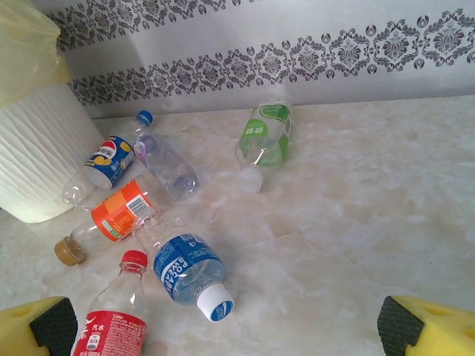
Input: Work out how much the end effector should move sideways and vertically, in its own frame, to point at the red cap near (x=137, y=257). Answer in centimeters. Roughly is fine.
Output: Left by 11 cm and down by 16 cm
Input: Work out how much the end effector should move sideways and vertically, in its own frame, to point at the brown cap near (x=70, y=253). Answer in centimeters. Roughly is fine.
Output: Left by 21 cm and down by 19 cm
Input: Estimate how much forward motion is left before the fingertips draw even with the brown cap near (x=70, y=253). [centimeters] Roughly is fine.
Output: 28 cm
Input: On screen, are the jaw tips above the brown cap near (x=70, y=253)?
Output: No
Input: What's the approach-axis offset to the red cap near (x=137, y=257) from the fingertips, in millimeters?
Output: 230 mm
